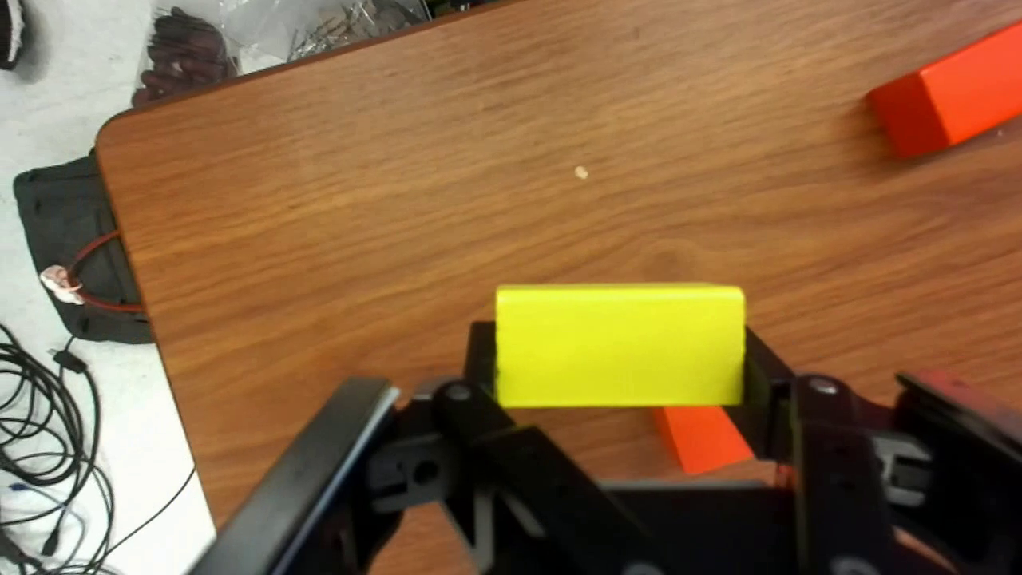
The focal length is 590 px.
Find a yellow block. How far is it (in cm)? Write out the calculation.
Pixel: (619, 346)
Endpoints: (495, 347), (745, 344)
Apparent span = √((745 - 495)² + (347 - 344)²) = 250 px
Actual span ≈ 6.1 cm
Depth = focal length · actual span / apparent span = 590 · 6.1 / 250 = 14.4 cm
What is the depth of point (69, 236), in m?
0.896
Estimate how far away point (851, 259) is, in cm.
24.1
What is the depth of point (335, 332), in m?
0.245
